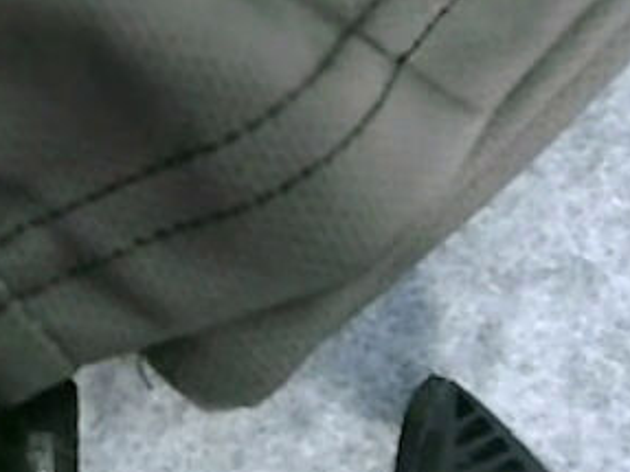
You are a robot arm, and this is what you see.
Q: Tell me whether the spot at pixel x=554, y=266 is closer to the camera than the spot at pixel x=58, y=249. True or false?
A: False.
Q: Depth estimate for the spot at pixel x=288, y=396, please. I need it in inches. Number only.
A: 4.9
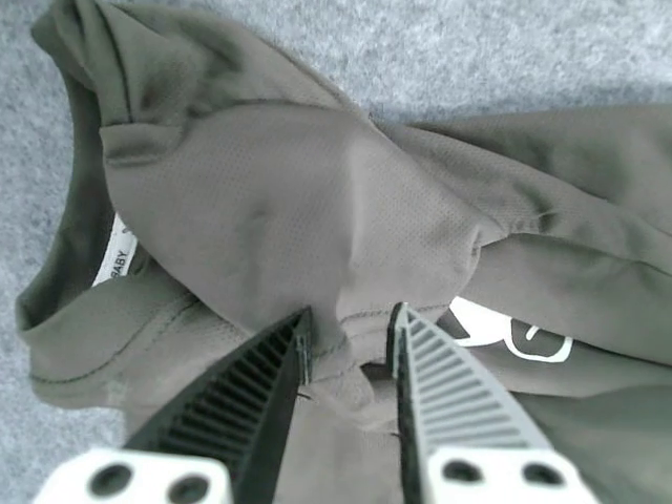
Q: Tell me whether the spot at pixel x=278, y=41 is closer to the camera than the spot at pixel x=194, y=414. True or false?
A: False.
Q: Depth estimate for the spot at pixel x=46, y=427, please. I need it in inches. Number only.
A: 8.0
